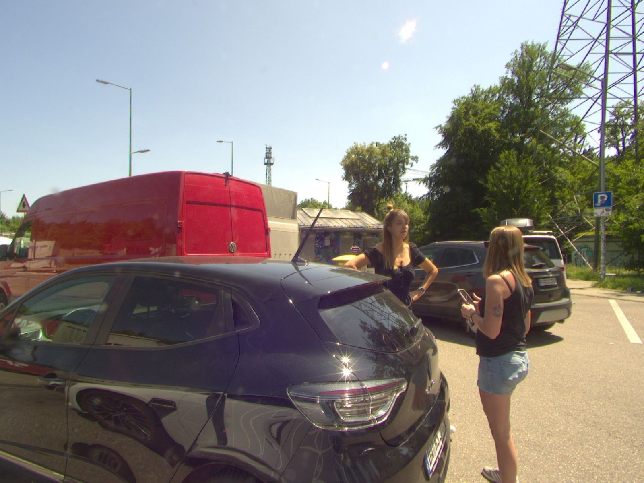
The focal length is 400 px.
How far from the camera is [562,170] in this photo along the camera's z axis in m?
51.9

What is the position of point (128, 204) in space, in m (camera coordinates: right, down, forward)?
(-2.72, -0.50, 5.40)

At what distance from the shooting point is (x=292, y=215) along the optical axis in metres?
9.48

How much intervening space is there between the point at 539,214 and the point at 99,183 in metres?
32.8

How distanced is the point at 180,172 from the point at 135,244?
117cm

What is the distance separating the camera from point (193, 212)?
5.00 m

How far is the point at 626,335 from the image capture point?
7.38 m

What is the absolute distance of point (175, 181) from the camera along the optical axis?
16.3ft

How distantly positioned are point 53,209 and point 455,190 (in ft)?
176

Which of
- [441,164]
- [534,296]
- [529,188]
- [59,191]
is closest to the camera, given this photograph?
[534,296]

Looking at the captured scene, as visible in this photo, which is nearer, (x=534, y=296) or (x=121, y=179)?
(x=534, y=296)

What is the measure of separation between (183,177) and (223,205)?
27.0 inches

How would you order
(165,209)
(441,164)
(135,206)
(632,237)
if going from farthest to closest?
(441,164), (632,237), (135,206), (165,209)

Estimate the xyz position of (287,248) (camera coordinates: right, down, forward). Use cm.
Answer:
(-82, 15, 915)

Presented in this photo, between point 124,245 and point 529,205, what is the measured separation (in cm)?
3278

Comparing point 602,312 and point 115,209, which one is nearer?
point 115,209

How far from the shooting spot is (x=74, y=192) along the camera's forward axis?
638 centimetres

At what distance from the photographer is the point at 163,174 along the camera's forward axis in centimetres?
505

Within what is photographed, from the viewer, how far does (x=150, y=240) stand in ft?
16.5

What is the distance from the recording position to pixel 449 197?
5133 cm

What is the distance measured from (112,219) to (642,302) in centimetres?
1398

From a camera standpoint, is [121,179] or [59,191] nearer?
[121,179]

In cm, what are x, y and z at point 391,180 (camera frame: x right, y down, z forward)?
(1146, -970, 6653)
